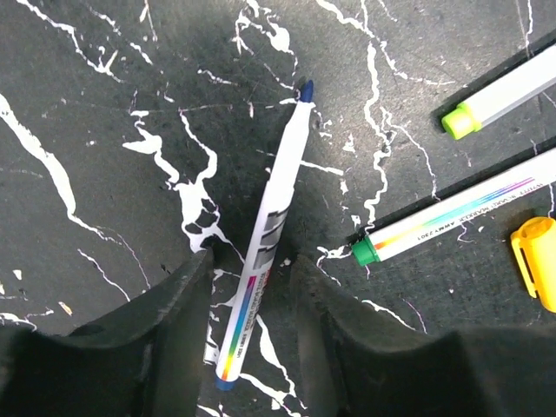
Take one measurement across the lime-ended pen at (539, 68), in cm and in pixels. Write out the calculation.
True size ~ 1.0 cm
Edge pixels: (533, 57), (550, 85)
Size in pixels = sqrt((550 - 533)**2 + (85 - 57)**2) = 33 px
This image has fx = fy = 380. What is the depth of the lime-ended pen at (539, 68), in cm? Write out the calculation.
Distance from the camera = focal length * true size / size in pixels = 380 * 1.0 / 33 = 11.5 cm
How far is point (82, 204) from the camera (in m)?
0.142
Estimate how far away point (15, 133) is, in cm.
13.1
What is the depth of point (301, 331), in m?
0.112
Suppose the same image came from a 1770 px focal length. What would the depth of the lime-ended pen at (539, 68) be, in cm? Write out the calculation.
Distance from the camera = focal length * true size / size in pixels = 1770 * 1.0 / 33 = 53.6 cm
